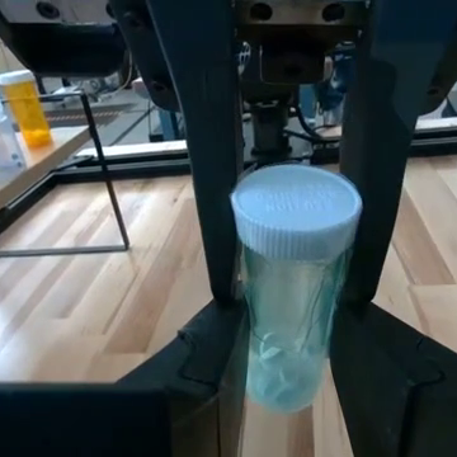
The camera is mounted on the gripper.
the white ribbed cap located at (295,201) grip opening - 2.5 cm.
